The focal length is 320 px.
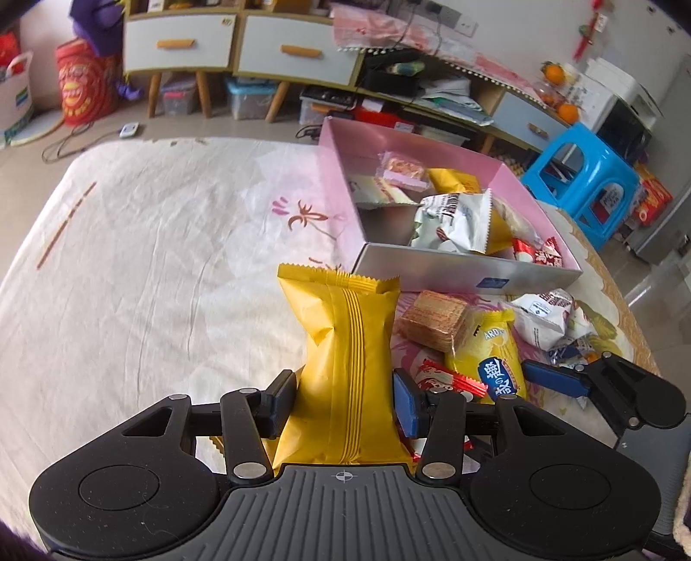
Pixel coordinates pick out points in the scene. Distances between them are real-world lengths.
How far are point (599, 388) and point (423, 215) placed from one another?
0.186 metres

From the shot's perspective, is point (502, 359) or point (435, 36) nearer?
point (502, 359)

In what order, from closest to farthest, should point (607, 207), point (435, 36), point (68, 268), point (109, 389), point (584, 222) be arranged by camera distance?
1. point (109, 389)
2. point (68, 268)
3. point (435, 36)
4. point (584, 222)
5. point (607, 207)

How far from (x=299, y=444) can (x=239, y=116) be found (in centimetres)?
115.0

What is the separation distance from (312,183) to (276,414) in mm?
253

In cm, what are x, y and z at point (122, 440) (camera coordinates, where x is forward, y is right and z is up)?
(5.9, -5.4, -3.5)

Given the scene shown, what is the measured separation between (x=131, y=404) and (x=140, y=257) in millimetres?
111

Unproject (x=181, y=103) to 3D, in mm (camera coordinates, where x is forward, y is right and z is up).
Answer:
(869, -575, 686)

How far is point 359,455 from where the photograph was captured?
122mm

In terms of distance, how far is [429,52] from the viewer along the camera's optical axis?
2.635 feet

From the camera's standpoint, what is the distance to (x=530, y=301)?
0.241 meters

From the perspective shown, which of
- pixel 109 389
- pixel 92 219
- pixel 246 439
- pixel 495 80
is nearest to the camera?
pixel 246 439

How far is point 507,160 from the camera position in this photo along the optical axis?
1.297m

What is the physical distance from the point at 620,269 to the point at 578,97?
0.928 meters

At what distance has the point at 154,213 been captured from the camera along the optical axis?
231mm

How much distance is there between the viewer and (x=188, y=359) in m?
0.176

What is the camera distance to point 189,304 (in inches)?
7.73

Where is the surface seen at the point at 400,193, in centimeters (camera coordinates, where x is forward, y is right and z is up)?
(27.2, 4.9, 9.3)

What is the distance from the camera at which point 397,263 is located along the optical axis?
216mm

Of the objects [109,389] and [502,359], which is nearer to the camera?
[109,389]

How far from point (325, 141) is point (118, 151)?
234 mm

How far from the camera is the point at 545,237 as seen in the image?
323 millimetres

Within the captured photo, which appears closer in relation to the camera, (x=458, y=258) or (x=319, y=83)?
(x=458, y=258)
